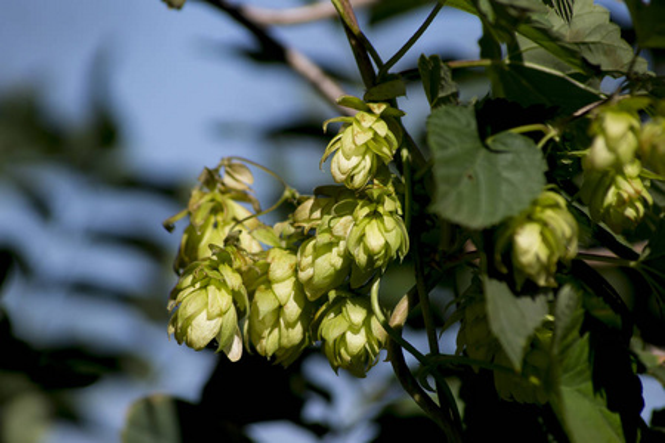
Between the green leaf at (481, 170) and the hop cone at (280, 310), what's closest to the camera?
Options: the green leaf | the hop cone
the green leaf
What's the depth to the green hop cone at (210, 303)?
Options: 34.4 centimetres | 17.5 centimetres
34.4 centimetres
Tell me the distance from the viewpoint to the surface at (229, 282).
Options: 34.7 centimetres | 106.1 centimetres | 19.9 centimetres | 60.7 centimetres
34.7 centimetres
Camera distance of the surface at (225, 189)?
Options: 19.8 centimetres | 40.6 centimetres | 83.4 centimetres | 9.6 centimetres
40.6 centimetres
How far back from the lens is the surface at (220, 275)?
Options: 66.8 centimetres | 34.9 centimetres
34.9 centimetres
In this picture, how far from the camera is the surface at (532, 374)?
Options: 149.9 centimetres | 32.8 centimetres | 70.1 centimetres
32.8 centimetres
